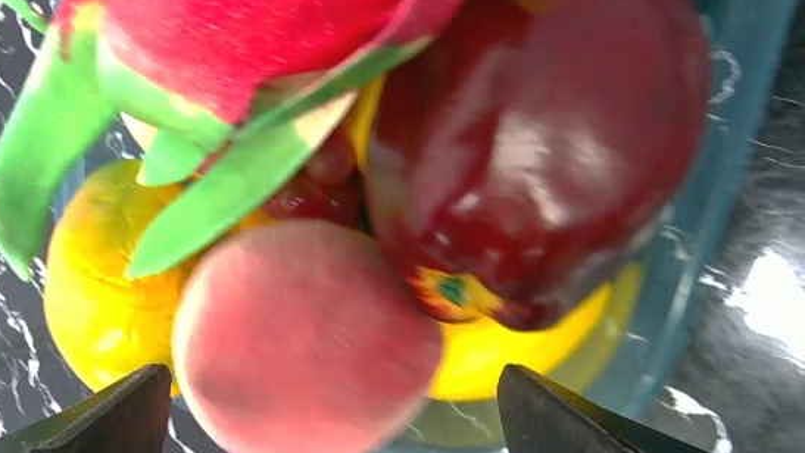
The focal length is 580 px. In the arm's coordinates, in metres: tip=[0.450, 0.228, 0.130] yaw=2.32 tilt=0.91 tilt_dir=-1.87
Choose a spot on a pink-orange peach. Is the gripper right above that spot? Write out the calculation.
Pink-orange peach: at (306, 346)
Going straight down, the gripper lands at: (333, 381)
Offset right in the picture ~ -0.005 m
Offset up in the picture ~ 0.010 m
Picture right, in the arm's axes = (cos(yaw), sin(yaw)) = (cos(2.32), sin(2.32)) = (-0.681, 0.732)
Picture up, in the arm's axes = (-sin(yaw), cos(yaw)) = (-0.732, -0.681)
Move = offset right * picture right + offset up * picture up = -0.005 * (-0.681, 0.732) + 0.010 * (-0.732, -0.681) = (-0.004, -0.010) m
New position = tip + move = (0.450, 0.228) + (-0.004, -0.010) = (0.446, 0.218) m
Distance to move = sqrt((-0.004)**2 + (-0.010)**2) = 0.011 m
Lined up (within 0.02 m)? 0.011 < 0.02, so yes
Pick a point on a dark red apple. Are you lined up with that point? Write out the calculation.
Dark red apple: at (540, 140)
Going straight down, the gripper lands at: (333, 381)
Offset right in the picture ~ 0.052 m
Offset up in the picture ~ 0.055 m
Picture right, in the arm's axes = (cos(yaw), sin(yaw)) = (cos(2.32), sin(2.32)) = (-0.681, 0.732)
Picture up, in the arm's axes = (-sin(yaw), cos(yaw)) = (-0.732, -0.681)
Move = offset right * picture right + offset up * picture up = 0.052 * (-0.681, 0.732) + 0.055 * (-0.732, -0.681) = (-0.076, 0.001) m
New position = tip + move = (0.450, 0.228) + (-0.076, 0.001) = (0.374, 0.229) m
Distance to move = sqrt((-0.076)**2 + 0.001**2) = 0.076 m
Lined up (within 0.02 m)? 0.076 >= 0.02, so no
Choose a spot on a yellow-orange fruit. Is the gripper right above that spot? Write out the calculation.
Yellow-orange fruit: at (106, 302)
Going straight down, the gripper lands at: (333, 381)
Offset right in the picture ~ -0.076 m
Offset up in the picture ~ 0.018 m
Picture right, in the arm's axes = (cos(yaw), sin(yaw)) = (cos(2.32), sin(2.32)) = (-0.681, 0.732)
Picture up, in the arm's axes = (-sin(yaw), cos(yaw)) = (-0.732, -0.681)
Move = offset right * picture right + offset up * picture up = -0.076 * (-0.681, 0.732) + 0.018 * (-0.732, -0.681) = (0.039, -0.068) m
New position = tip + move = (0.450, 0.228) + (0.039, -0.068) = (0.489, 0.160) m
Distance to move = sqrt(0.039**2 + (-0.068)**2) = 0.078 m
Lined up (within 0.02 m)? 0.078 >= 0.02, so no
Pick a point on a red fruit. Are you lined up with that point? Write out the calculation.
Red fruit: at (262, 8)
Going straight down, the gripper lands at: (333, 381)
Offset right in the picture ~ 0.009 m, ignoring height (the point only appears left of the landing spot because of the viewpoint)
Offset up in the picture ~ 0.079 m
Picture right, in the arm's axes = (cos(yaw), sin(yaw)) = (cos(2.32), sin(2.32)) = (-0.681, 0.732)
Picture up, in the arm's axes = (-sin(yaw), cos(yaw)) = (-0.732, -0.681)
Move = offset right * picture right + offset up * picture up = 0.009 * (-0.681, 0.732) + 0.079 * (-0.732, -0.681) = (-0.064, -0.047) m
New position = tip + move = (0.450, 0.228) + (-0.064, -0.047) = (0.386, 0.181) m
Distance to move = sqrt((-0.064)**2 + (-0.047)**2) = 0.079 m
Lined up (within 0.02 m)? 0.079 >= 0.02, so no
